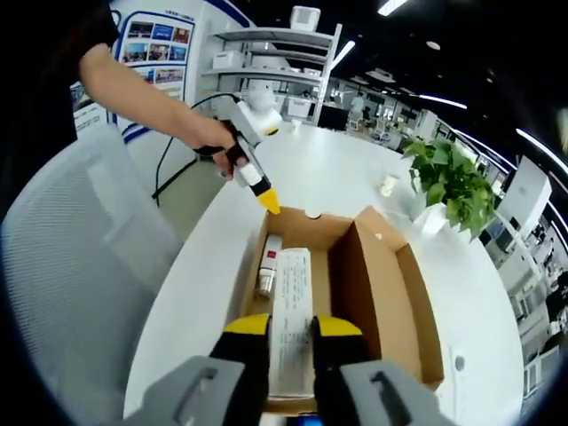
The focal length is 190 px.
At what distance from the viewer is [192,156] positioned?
2.052 meters

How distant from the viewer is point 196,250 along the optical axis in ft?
1.036

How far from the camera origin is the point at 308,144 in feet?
3.012

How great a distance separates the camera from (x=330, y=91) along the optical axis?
490.1cm

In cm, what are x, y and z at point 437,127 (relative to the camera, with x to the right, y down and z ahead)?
(459.1, -319.8, 389.4)

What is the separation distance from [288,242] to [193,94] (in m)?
2.275

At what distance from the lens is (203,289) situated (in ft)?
0.866

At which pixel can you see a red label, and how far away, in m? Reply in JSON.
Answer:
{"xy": [271, 255], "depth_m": 0.305}

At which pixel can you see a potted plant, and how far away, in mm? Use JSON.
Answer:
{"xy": [447, 191], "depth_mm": 376}

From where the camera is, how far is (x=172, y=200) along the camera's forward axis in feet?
5.205

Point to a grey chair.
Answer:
(79, 258)

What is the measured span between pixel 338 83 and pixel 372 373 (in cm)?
683.2

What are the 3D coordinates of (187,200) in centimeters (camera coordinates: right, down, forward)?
(-103.0, -28.2, 162.6)

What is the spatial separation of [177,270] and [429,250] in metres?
0.632

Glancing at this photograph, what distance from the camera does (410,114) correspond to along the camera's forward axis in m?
4.413

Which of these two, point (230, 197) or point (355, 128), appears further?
point (355, 128)

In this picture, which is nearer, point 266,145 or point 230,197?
point 230,197

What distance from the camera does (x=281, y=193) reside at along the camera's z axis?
0.503 m

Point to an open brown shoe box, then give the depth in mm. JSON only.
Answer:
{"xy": [381, 293], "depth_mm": 226}

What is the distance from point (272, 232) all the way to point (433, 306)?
1.284 feet

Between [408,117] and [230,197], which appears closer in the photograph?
[230,197]
